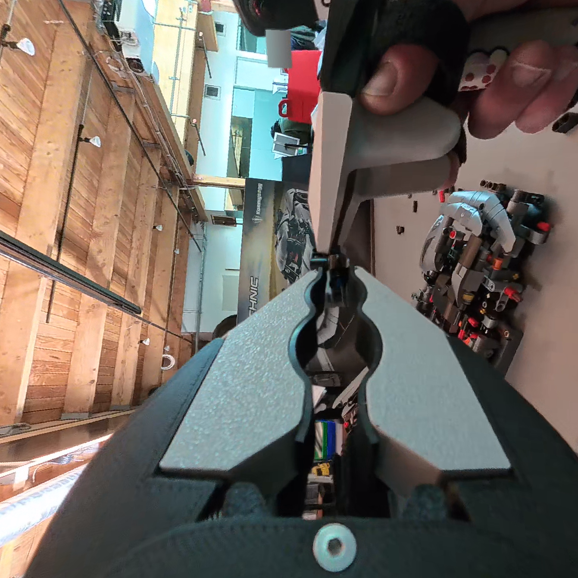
Prompt: Please tell me whether the spot at (477, 281) or the spot at (329, 316) is farther from the camera. Answer in a sentence.
Response: The spot at (329, 316) is the farther one.

Prompt: distance from the spot at (30, 179) to the spot at (422, 385)? Report lengths in m. Tell me briefly.
Response: Close to 4.646 m.

Prompt: Report the depth value at the spot at (422, 385). Report lengths in m. Tell me briefly.
Response: Estimated at 0.075 m.

Prompt: Where along the depth axis is the spot at (131, 308), counting from the camera? Report lengths in m. Answer in a sentence.
Response: The depth is 5.212 m.

